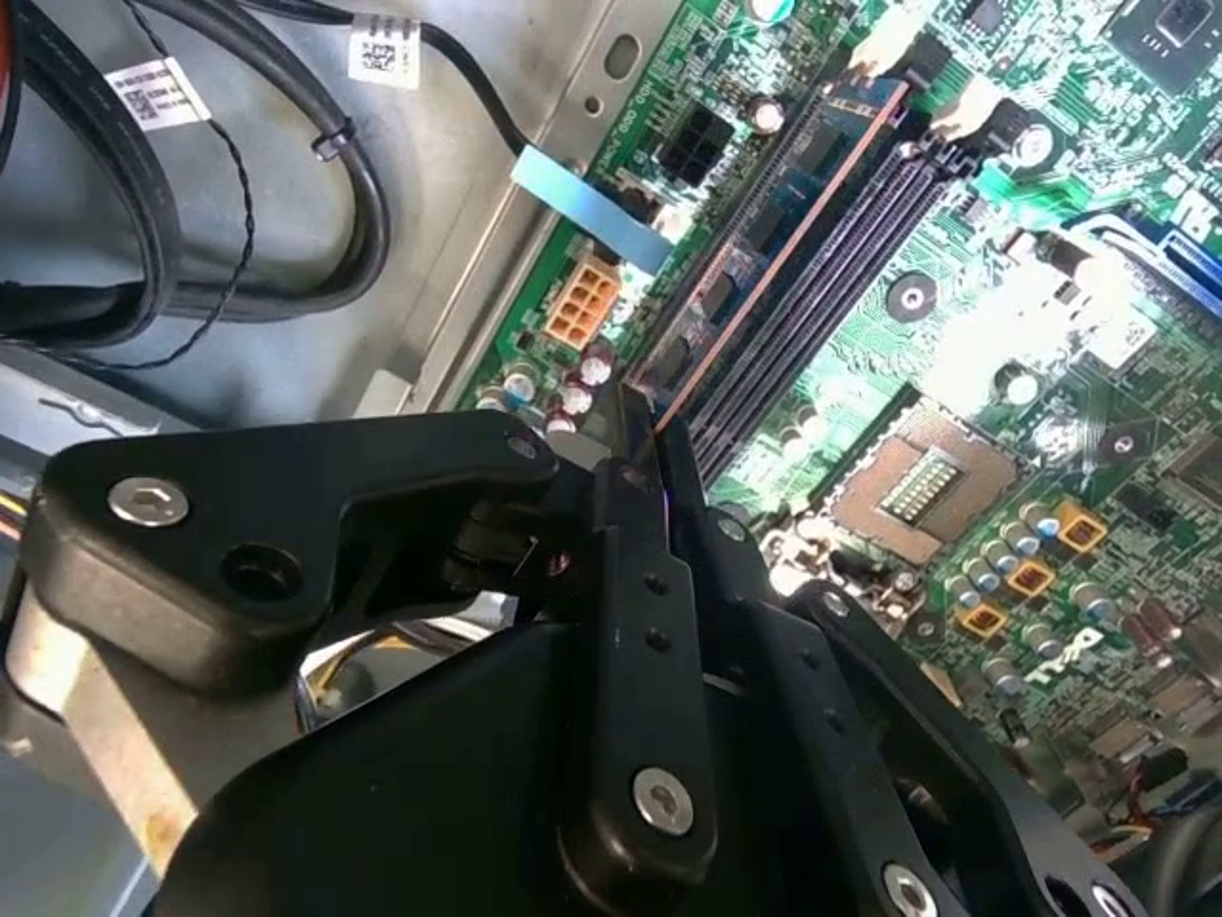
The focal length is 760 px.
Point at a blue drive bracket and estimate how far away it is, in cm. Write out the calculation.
Position in the image: (638, 243)
Edge pixels: (518, 159), (663, 261)
Span in the image = √((663 − 518)² + (261 − 159)²) = 177 px
Physical span ≈ 3.6 cm
Distance from the camera = focal length × physical span ÷ span in the image = 760 × 3.6 ÷ 177 = 15.5 cm
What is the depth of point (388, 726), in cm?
6.6
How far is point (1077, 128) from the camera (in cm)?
16.0
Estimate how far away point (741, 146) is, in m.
0.160
